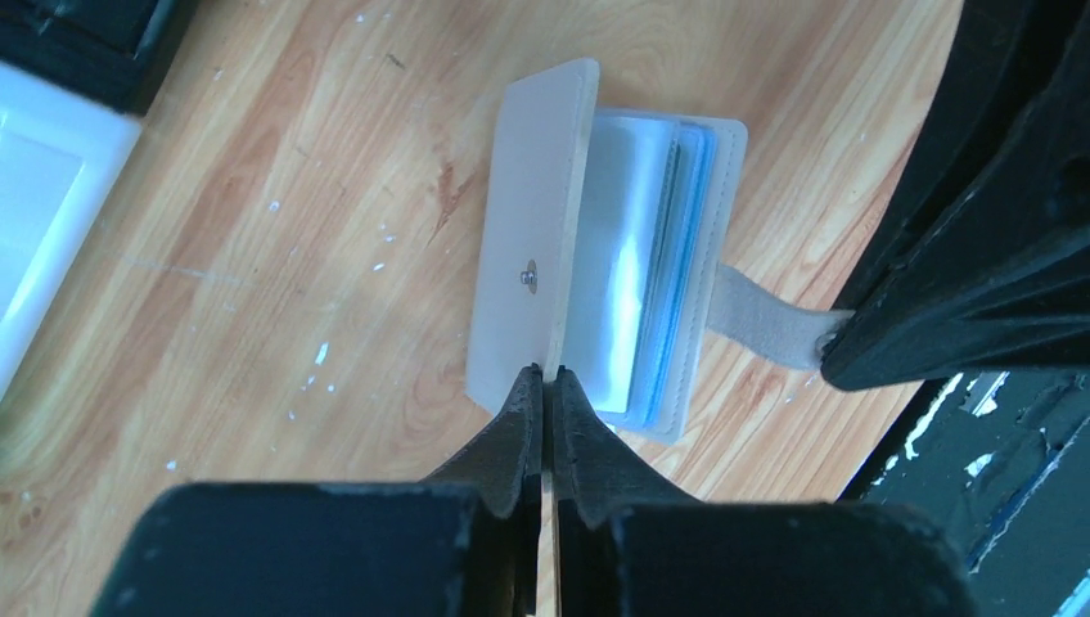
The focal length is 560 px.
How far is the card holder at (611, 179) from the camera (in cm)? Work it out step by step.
True size: about 9.5 cm
Opposite edges: (634, 430), (686, 115)
Size in pixels = sqrt((686 - 634)^2 + (430 - 115)^2) = 319 px
Depth = focal length * true size / size in pixels = 560 * 9.5 / 319 = 16.7 cm
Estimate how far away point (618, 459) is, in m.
0.087
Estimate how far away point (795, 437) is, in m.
0.228
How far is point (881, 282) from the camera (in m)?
0.112
